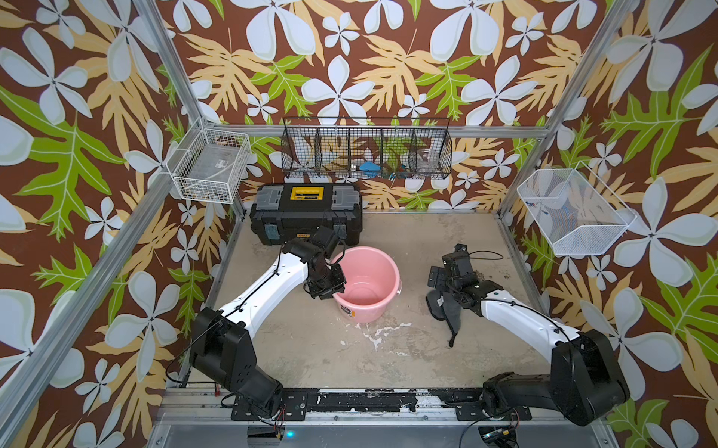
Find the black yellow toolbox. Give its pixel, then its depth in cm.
(284, 214), 98.3 cm
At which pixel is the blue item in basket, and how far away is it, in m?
(370, 169), 0.962 m
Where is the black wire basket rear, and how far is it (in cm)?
(350, 146), 99.0 cm
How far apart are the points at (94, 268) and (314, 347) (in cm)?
58.2
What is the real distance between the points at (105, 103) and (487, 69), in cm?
97.9
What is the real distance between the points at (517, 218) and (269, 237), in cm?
103.2
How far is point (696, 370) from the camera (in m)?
0.534
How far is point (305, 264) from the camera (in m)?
0.564
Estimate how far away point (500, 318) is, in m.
0.572
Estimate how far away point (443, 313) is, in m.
0.902
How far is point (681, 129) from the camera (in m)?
0.563
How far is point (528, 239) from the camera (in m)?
1.097
